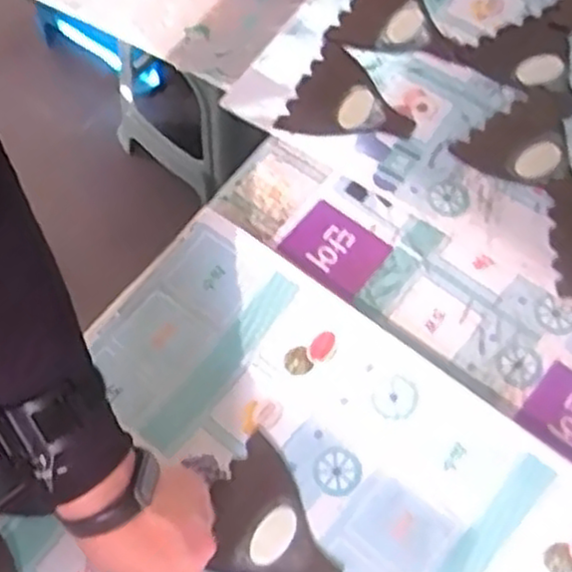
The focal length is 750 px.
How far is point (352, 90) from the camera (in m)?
0.726
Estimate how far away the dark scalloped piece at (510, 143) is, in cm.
71.5
